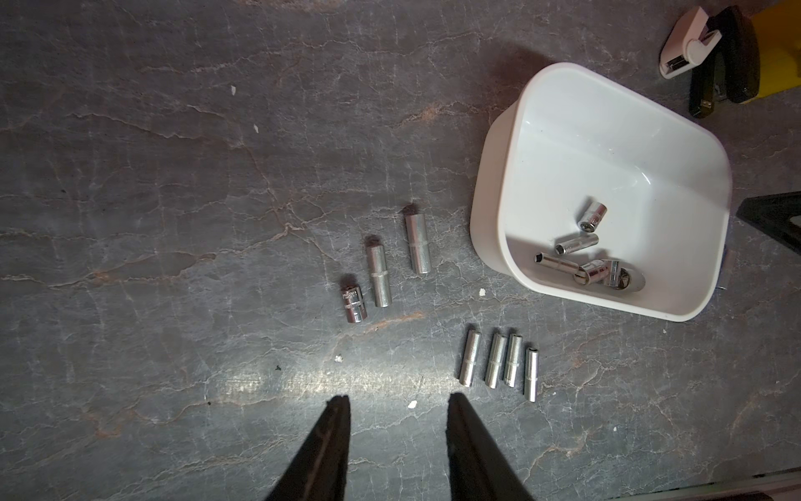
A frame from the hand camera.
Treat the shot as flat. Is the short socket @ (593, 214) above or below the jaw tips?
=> Above
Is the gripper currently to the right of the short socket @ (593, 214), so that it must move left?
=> No
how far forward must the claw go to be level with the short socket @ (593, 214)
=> About 214 mm
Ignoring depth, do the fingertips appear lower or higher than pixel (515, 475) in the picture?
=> Higher
